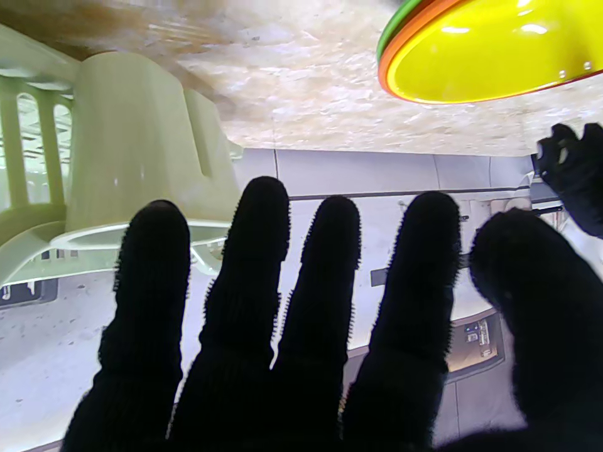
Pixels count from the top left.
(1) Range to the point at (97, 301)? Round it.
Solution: About 20 in.
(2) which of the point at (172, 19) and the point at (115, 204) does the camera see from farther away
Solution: The more distant is the point at (172, 19).
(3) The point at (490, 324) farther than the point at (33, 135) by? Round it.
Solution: Estimated 31 in.
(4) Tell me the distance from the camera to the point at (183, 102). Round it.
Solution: Maybe 8 in.
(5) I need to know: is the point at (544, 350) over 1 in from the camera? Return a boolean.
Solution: true
